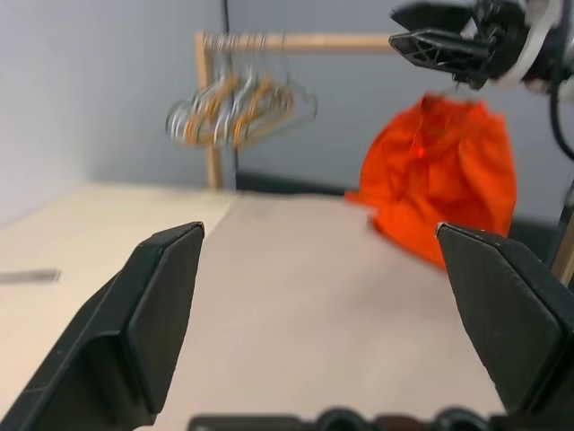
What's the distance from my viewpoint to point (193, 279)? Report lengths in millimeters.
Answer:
about 94 millimeters
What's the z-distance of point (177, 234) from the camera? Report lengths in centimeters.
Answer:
about 8.5 centimeters
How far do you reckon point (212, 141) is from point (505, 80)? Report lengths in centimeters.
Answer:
about 47.0 centimeters
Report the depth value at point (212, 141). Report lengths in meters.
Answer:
about 0.649 meters
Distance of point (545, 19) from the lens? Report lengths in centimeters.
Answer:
about 29.7 centimeters
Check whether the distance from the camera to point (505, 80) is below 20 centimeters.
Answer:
no
